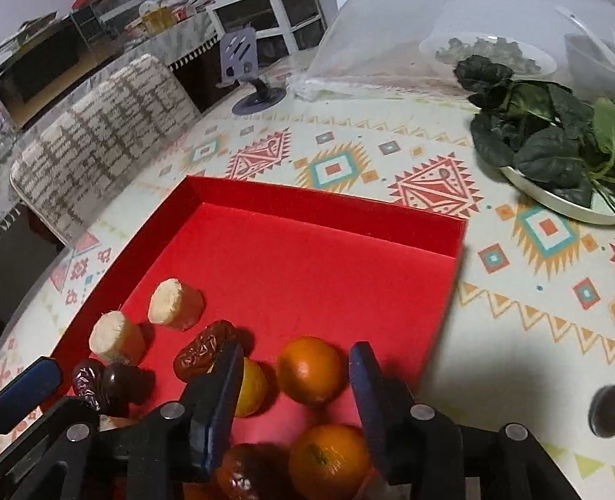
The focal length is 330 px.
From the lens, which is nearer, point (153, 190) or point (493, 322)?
point (493, 322)

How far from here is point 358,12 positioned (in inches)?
12.83

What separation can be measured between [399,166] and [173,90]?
572mm

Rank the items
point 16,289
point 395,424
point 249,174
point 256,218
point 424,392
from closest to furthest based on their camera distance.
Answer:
point 395,424 → point 424,392 → point 256,218 → point 249,174 → point 16,289

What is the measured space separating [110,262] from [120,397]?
17.1 cm

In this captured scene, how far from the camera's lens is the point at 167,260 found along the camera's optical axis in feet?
0.847

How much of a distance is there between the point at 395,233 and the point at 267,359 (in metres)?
0.110

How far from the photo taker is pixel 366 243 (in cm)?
21.3

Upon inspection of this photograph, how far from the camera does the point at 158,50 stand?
3.469 ft

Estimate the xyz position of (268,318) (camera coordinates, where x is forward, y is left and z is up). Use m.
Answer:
(0.197, 0.024, -0.042)

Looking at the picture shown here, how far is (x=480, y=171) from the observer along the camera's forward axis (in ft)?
0.766

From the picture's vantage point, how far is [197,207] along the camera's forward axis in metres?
0.290

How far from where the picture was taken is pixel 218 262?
0.786 feet

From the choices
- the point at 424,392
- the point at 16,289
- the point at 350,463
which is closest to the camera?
the point at 350,463

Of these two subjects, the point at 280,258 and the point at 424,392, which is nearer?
the point at 424,392

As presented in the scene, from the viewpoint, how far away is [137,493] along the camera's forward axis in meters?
0.044

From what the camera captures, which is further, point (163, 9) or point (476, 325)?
point (163, 9)

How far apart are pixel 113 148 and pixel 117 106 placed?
0.286 feet

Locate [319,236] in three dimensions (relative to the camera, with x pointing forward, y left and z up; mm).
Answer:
(228, -9, 9)

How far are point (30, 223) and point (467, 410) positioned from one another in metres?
1.606

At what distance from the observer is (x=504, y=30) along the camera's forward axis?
304 mm

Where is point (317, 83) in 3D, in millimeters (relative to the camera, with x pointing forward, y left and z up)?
(381, -14, 215)

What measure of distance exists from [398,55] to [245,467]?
423mm
